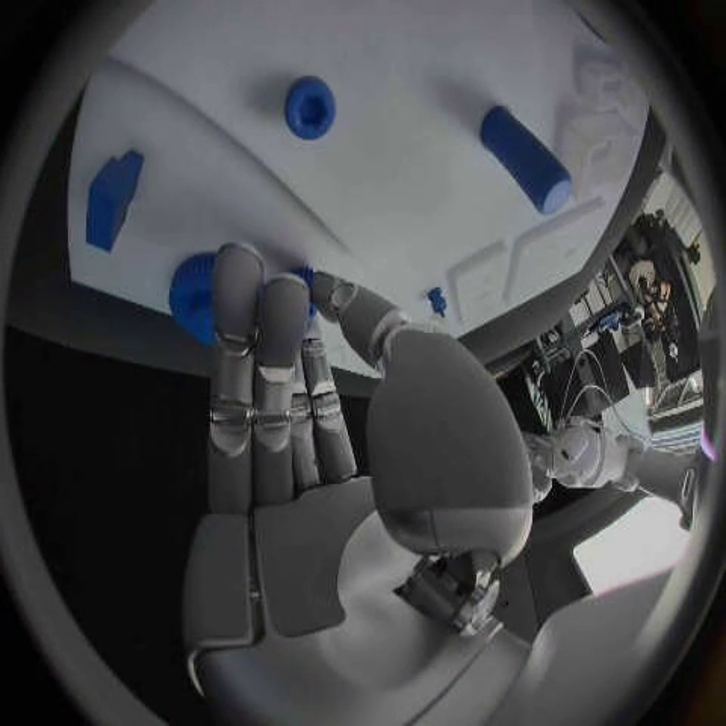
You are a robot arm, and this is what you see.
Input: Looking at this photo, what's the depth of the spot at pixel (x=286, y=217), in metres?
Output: Its depth is about 0.08 m.
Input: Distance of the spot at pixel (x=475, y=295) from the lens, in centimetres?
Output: Roughly 18 cm from the viewpoint.
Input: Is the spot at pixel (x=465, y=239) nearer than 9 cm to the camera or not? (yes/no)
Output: No
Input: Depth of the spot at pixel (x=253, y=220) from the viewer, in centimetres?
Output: Approximately 8 cm.
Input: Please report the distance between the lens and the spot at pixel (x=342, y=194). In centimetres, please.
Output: It's 7 cm away.
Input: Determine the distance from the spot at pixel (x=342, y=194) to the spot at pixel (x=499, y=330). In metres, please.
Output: 0.39 m or so.
